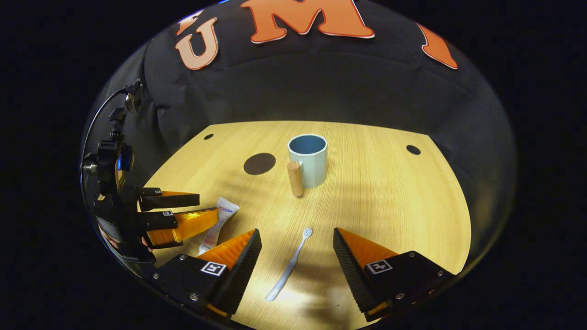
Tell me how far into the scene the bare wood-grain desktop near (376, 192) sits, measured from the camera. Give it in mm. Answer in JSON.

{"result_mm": 289}

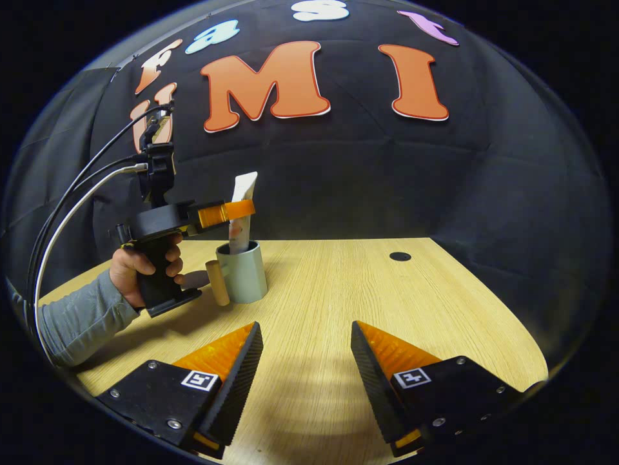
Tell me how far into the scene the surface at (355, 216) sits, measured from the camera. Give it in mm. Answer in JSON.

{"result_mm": 569}

